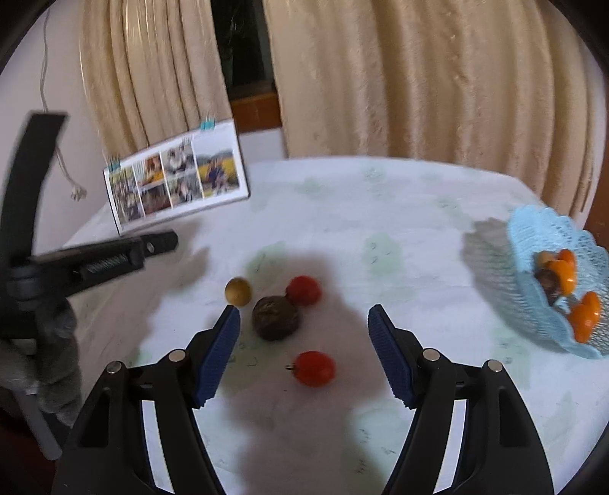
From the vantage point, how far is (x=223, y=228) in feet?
1.080

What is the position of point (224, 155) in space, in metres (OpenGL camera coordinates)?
(-0.134, 0.163, -0.367)

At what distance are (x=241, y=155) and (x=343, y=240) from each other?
0.238m

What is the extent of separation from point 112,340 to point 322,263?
260 mm

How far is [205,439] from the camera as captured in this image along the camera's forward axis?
116 mm

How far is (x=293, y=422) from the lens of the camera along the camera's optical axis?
126 mm

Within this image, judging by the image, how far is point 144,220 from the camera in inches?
14.98

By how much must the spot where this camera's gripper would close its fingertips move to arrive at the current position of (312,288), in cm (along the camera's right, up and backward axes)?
(0.8, 0.4, -6.5)

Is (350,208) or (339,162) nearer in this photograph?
(350,208)

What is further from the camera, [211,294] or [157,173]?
[157,173]

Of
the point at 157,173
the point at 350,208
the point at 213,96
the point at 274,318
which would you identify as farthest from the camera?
the point at 213,96

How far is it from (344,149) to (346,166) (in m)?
0.229

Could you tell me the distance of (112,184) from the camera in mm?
343

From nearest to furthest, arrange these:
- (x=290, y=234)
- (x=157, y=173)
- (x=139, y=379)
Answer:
(x=139, y=379), (x=290, y=234), (x=157, y=173)

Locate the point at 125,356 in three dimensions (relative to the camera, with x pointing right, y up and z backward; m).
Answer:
(-0.181, -0.109, -0.171)

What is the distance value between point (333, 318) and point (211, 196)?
0.312 metres

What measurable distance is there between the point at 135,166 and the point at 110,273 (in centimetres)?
37.7

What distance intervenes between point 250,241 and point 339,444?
24.5cm

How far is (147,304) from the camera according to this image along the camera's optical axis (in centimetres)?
22.6

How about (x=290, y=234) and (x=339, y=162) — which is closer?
(x=290, y=234)

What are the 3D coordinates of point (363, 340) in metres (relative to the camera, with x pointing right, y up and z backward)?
(0.048, -0.070, -0.169)

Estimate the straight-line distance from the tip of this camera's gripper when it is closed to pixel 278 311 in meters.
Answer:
0.053

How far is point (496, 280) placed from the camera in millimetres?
182

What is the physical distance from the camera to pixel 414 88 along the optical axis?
42.0cm

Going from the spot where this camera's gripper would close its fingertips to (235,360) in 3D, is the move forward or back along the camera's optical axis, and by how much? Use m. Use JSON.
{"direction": "forward", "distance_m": 0.040}

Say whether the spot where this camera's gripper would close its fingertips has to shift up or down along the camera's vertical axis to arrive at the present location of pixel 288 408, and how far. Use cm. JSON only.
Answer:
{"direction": "down", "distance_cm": 7.2}

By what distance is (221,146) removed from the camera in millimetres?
360
